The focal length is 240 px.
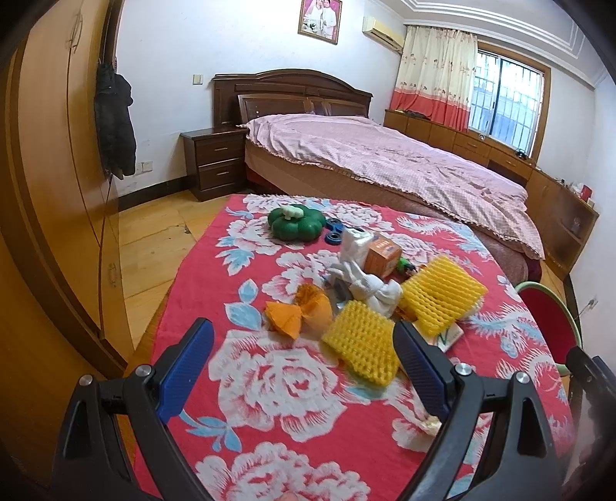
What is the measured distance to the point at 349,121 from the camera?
2.097 metres

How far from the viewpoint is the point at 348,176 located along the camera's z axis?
3.450 feet

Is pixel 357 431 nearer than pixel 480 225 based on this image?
Yes

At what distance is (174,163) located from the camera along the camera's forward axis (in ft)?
5.356

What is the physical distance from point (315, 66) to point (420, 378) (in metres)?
2.746

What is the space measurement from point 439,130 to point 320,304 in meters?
3.373

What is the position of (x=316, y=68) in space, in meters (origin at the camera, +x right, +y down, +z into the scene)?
(0.113, -1.971, 1.934)

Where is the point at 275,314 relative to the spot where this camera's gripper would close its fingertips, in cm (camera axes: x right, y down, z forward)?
(-3.1, 2.6, 10.8)

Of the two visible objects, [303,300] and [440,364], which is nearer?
[440,364]

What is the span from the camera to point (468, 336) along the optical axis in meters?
0.235

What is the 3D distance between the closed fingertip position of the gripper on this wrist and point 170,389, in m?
0.084

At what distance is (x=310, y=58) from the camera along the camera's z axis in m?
1.817

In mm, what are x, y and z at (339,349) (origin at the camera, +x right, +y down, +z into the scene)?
(32, 89, 210)

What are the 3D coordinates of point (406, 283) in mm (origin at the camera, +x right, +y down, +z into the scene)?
(120, 33, 263)

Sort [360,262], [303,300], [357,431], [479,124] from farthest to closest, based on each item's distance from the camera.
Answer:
[479,124]
[360,262]
[303,300]
[357,431]

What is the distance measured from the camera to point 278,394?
0.182 metres

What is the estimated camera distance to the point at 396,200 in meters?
0.911

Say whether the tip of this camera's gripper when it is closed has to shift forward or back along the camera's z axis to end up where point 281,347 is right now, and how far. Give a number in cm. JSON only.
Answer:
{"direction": "forward", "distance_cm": 9.1}

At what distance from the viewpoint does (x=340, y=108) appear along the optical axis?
2321 mm

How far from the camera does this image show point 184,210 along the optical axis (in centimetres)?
153.5

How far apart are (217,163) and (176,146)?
44.6 centimetres

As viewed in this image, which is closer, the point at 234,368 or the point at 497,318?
the point at 234,368

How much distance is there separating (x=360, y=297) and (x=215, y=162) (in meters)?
1.648

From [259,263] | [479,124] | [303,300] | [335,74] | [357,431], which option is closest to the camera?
[357,431]

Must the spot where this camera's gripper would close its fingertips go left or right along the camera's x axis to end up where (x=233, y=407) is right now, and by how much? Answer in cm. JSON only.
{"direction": "left", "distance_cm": 6.1}

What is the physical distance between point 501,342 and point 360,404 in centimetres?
22.2

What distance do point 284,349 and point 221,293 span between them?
104mm
